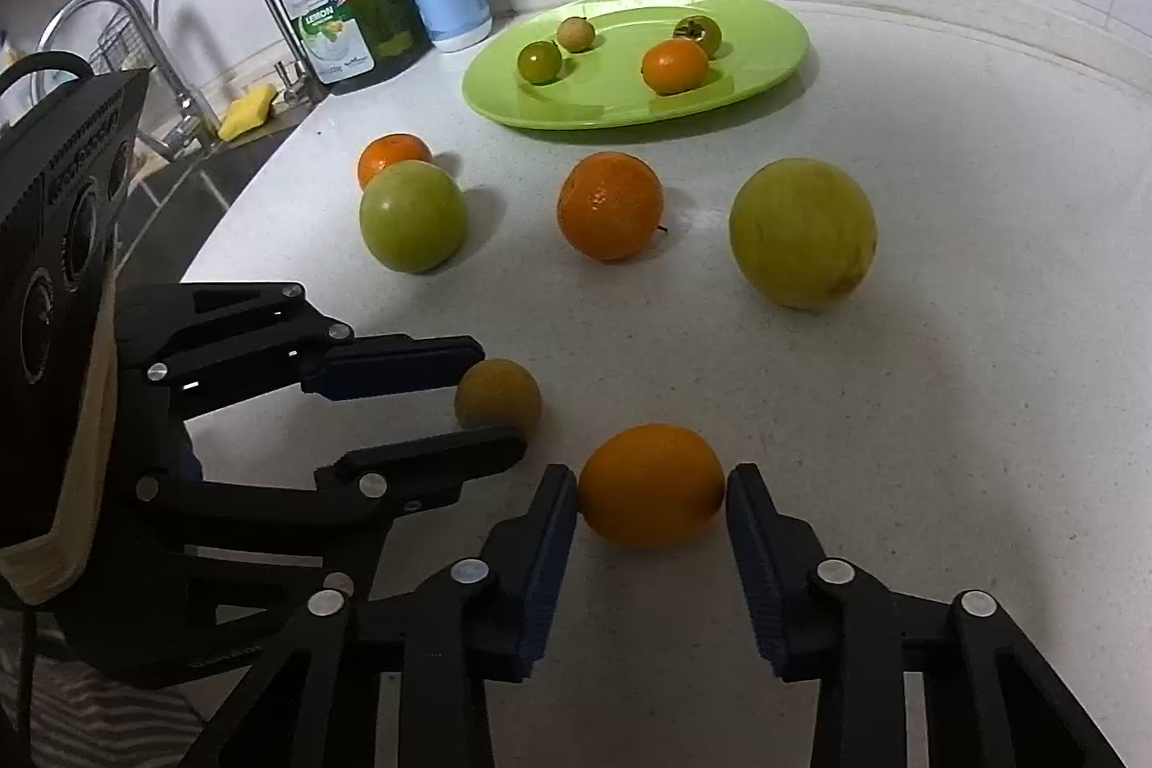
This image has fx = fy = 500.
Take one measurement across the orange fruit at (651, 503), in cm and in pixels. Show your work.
Actual size ≈ 3.1 cm
Edges: (651, 424), (651, 546)
Size in the image = 546 - 424 = 122 px
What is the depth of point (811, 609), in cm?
7.0
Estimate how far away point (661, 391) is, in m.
0.160
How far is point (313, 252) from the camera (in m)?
0.231
